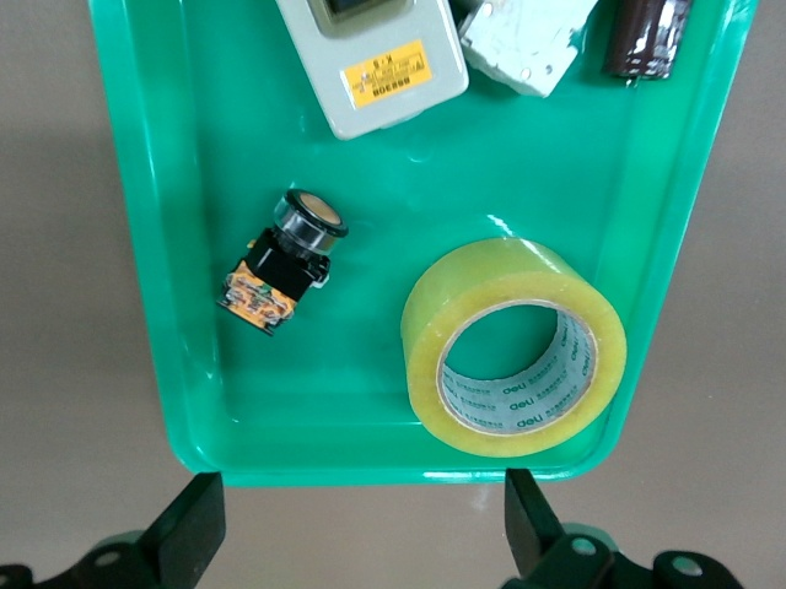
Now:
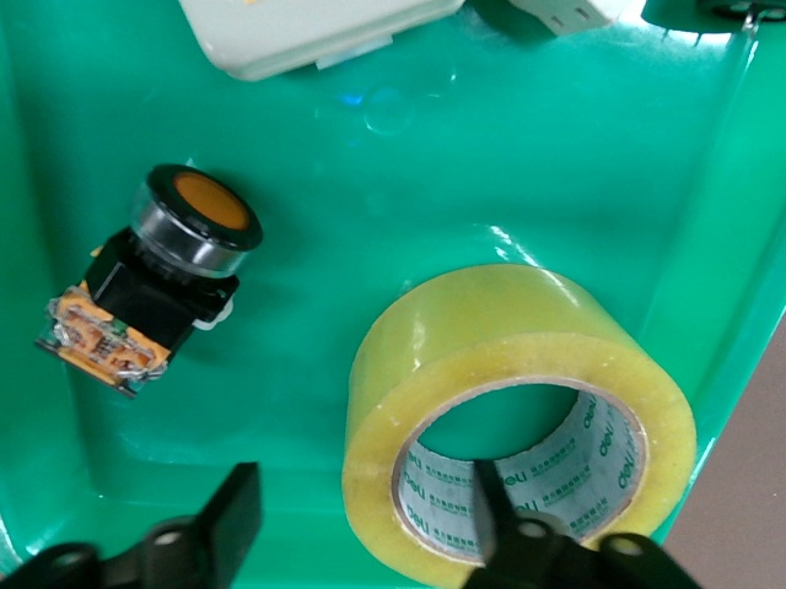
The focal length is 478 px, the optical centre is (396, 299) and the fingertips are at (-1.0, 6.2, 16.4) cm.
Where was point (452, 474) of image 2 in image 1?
[474, 387]
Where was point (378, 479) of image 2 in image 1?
[429, 374]
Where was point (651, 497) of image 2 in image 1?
[603, 379]
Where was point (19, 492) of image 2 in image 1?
[195, 407]
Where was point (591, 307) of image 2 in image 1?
[554, 260]
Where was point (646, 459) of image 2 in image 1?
[596, 352]
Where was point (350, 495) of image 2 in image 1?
[412, 386]
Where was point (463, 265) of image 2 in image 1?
[472, 240]
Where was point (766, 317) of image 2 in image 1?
[666, 258]
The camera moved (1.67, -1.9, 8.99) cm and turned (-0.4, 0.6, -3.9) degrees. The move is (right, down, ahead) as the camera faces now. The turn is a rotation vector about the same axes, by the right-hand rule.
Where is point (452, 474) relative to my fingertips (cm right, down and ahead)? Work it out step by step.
In image 1: (474, 387)
Lens distortion: small
Corrected for the turn = (474, 387) rotated by (0.4, -0.6, 3.9) degrees = (463, 388)
Parallax in y = 388 - 474 = -86 px
Pixels from centre = 388 - 299 = 89 px
Depth = (focal length * move down - pixels from centre * move ahead) / parallax = (478 * (-1.9) - 89 * 8.99) / (-86) = (-908.2 - 800.11) / (-86) = -1708.31 / (-86) = 19.9 cm
Right of the camera = (x - centre x) * depth / focal length = (452 - 396) * 19.9 / 478 = 2.3 cm
Down from the camera = (y - centre y) * depth / focal length = (474 - 299) * 19.9 / 478 = 7.3 cm
Offset = (right, down, depth) - fingertips = (2.3, 7.3, 19.9) - (-1.0, 6.2, 16.4) = (3.3, 1.1, 3.5) cm
Is that point where the fingertips would close? no
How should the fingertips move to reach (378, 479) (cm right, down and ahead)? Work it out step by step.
In image 1: (429, 374)
Lens distortion: small
Corrected for the turn = (429, 374) rotated by (0.4, -0.6, 3.9) degrees = (419, 372)
Parallax in y = 372 - 479 = -107 px
Pixels from centre = 372 - 299 = 73 px
Depth = (focal length * move down - pixels from centre * move ahead) / parallax = (478 * (-1.9) - 73 * 8.99) / (-107) = (-908.2 - 656.27) / (-107) = -1564.47 / (-107) = 14.6 cm
Right of the camera = (x - centre x) * depth / focal length = (378 - 396) * 14.6 / 478 = -0.5 cm
Down from the camera = (y - centre y) * depth / focal length = (479 - 299) * 14.6 / 478 = 5.5 cm
Offset = (right, down, depth) - fingertips = (-0.5, 5.5, 14.6) - (-1.0, 6.2, 16.4) = (0.5, -0.7, -1.8) cm
Is that point where the fingertips would close? yes
